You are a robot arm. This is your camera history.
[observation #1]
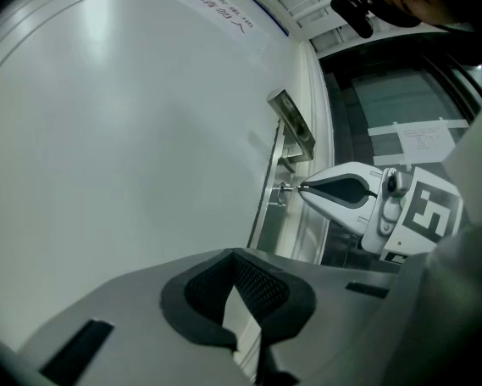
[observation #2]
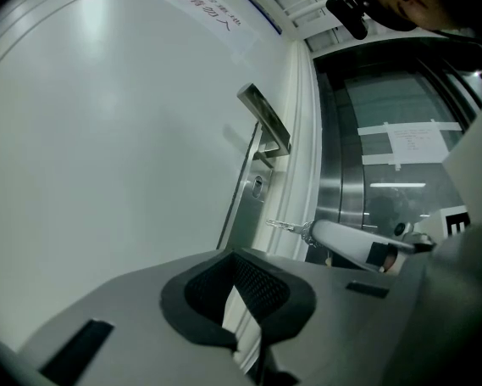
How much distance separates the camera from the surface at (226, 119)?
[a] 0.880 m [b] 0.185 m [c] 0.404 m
b
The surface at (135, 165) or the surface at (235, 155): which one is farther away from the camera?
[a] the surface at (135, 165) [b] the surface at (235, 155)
b
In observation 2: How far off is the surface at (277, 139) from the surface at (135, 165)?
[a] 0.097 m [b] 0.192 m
b
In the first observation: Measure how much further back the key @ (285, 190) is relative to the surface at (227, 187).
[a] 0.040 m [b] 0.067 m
b
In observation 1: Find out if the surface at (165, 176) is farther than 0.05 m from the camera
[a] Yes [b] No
a
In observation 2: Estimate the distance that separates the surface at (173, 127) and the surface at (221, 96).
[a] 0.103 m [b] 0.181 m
a
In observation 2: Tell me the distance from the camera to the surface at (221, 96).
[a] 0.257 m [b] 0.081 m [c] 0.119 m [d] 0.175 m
d
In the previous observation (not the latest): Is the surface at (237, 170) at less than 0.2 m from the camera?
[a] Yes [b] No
a
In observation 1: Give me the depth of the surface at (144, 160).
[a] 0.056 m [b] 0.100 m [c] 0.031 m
b
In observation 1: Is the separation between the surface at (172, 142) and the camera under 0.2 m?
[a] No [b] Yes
b
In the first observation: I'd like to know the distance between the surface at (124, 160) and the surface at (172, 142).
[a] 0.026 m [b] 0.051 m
b
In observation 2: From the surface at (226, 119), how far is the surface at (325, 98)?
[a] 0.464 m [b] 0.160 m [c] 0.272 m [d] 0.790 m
d
